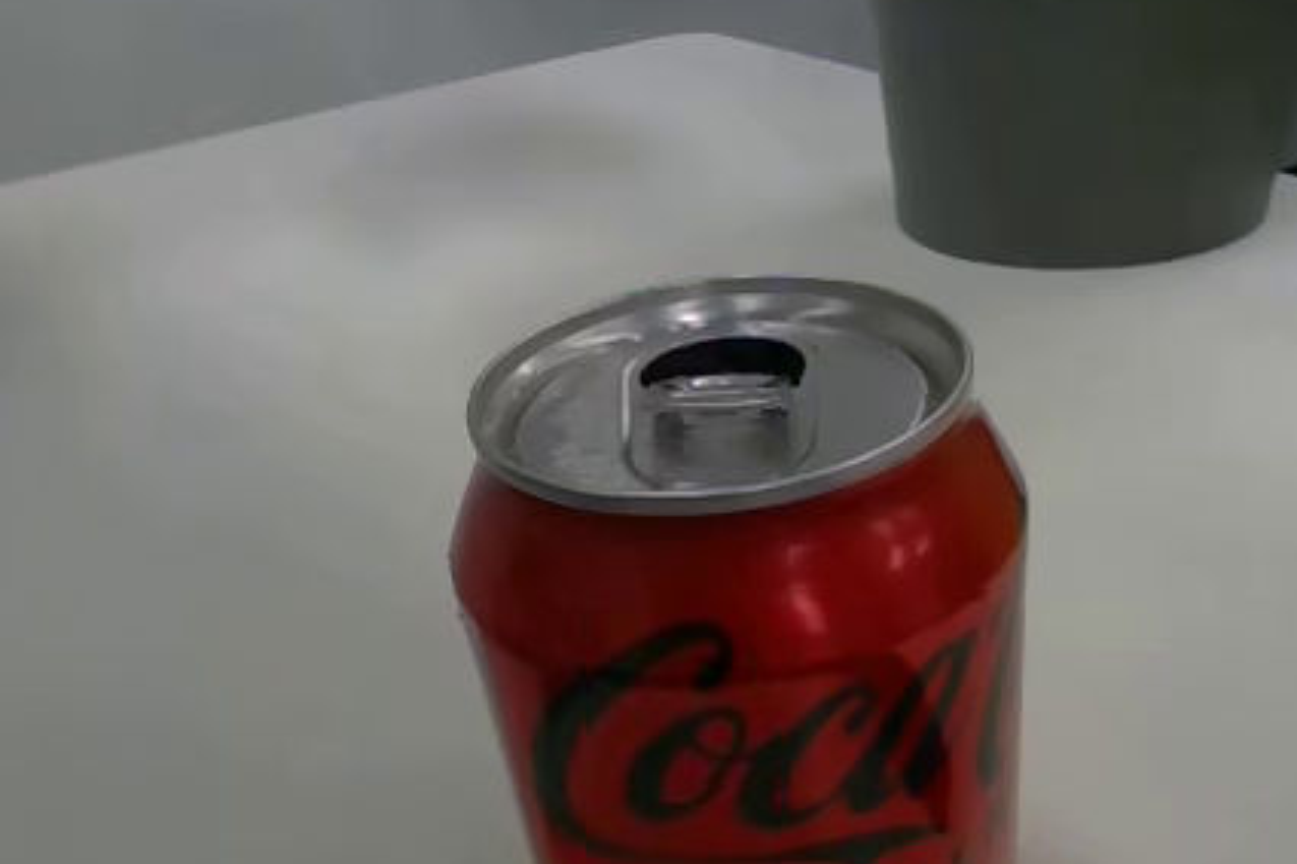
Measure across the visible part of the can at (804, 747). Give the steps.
Physical span: about 5.9 cm
Opposite edges: (508, 747), (1014, 747)
Span in pixels = 1014 - 508 = 506 px
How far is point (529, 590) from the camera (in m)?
0.116
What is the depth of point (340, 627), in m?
0.318
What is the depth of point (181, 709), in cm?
29.3
